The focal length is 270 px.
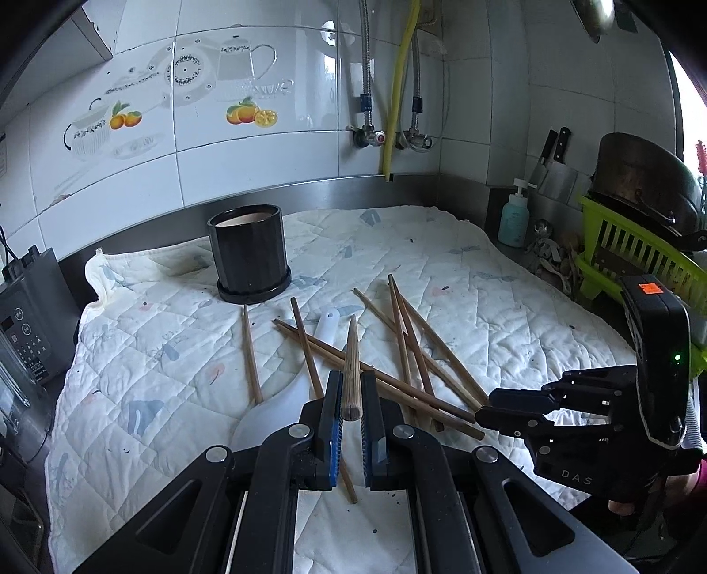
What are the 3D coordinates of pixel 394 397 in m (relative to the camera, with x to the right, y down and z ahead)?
(0.033, 0.074, 0.213)

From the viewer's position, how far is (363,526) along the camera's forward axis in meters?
0.135

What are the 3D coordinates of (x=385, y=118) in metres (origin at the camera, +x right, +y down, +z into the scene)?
(0.072, -0.434, 0.514)

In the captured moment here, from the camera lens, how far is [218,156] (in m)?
0.389

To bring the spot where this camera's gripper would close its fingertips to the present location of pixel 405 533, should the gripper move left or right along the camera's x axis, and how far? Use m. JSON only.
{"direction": "right", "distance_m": 0.034}

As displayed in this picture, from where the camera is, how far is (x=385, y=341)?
284 mm

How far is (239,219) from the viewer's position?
360 millimetres

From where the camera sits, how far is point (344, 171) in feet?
1.786

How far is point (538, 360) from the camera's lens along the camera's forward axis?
245 mm

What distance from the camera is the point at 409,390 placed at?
0.703 ft

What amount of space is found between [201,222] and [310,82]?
345 millimetres

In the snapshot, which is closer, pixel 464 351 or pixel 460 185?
pixel 464 351

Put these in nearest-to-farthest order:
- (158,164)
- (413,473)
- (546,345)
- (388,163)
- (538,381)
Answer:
(413,473)
(538,381)
(546,345)
(158,164)
(388,163)

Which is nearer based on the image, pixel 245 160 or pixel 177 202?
pixel 177 202

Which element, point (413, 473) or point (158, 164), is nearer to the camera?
point (413, 473)

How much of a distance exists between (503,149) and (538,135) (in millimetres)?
183

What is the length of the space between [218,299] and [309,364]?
196 millimetres

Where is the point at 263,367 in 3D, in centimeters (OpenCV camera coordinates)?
(-8.9, 5.9, 25.2)

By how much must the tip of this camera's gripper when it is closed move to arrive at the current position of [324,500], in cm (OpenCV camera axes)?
(-2.0, 9.7, 1.9)

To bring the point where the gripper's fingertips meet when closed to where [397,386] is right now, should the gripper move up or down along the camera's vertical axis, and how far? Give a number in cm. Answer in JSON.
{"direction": "down", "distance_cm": 3.2}

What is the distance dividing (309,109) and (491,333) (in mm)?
506

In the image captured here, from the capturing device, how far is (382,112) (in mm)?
502

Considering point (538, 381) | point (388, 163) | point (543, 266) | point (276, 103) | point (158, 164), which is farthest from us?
point (388, 163)

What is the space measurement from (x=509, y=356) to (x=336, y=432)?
245 millimetres

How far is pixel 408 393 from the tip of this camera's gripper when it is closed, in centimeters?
10.2

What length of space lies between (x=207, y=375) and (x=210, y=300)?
14.8cm

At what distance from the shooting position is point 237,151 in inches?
15.93
